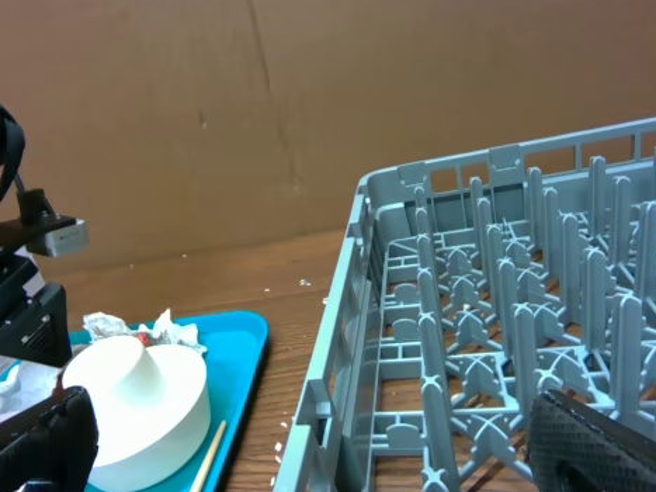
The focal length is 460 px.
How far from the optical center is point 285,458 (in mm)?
190

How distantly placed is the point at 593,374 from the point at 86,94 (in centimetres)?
65.7

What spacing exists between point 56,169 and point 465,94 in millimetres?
591

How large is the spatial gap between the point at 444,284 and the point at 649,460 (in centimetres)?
38.2

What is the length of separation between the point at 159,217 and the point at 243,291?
0.23m

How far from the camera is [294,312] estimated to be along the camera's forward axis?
0.48 metres

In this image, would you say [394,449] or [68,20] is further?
[68,20]

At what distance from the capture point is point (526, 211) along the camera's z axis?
19.42 inches

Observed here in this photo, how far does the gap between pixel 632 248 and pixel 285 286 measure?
1.138ft

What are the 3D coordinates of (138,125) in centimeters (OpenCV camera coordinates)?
(-26.3, -16.6, 61.9)

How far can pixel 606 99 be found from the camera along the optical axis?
0.53 meters

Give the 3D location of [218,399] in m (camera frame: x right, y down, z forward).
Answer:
(-0.093, 0.130, 0.382)

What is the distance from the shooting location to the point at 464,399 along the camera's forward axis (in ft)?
1.02

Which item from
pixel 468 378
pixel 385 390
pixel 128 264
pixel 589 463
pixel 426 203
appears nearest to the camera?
pixel 589 463

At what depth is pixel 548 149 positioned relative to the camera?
46.2cm

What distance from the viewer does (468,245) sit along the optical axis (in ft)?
1.65

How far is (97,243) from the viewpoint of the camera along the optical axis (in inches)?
28.58

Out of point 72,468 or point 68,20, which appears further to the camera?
point 68,20

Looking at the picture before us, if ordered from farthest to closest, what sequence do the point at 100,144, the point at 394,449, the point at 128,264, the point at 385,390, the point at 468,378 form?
the point at 128,264, the point at 100,144, the point at 385,390, the point at 468,378, the point at 394,449

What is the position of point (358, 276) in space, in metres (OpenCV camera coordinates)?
(0.024, 0.024, 0.362)

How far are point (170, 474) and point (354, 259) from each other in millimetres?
203

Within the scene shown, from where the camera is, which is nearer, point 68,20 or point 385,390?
point 385,390

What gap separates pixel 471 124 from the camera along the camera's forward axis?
0.56 meters
